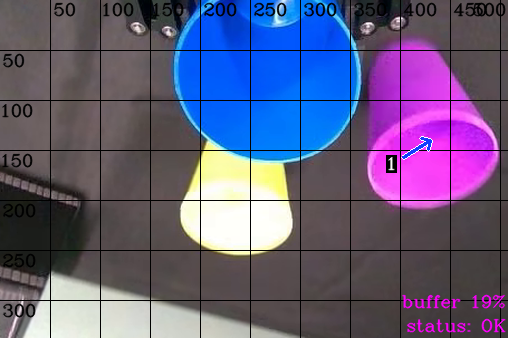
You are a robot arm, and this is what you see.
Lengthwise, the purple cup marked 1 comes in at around 92 mm.
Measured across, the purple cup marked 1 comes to 56 mm.
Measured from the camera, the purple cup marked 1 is 262 mm away.
